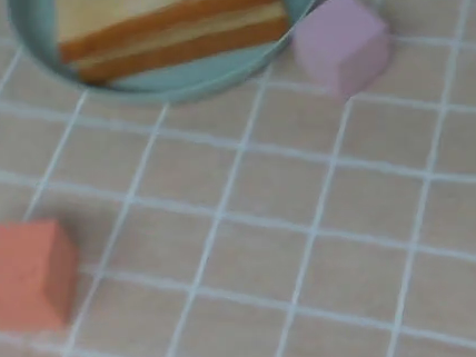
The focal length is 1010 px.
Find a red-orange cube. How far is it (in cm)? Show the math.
Location: (25, 275)
Endpoints: (25, 221), (25, 333)
Size in the image = 333 - 221 = 112 px
Physical size ≈ 5.2 cm
Depth = focal length × physical size / size in the image = 1010 × 5.2 / 112 = 46.9 cm
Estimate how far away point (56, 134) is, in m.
0.54
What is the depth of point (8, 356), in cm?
47.0
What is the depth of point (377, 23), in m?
0.51
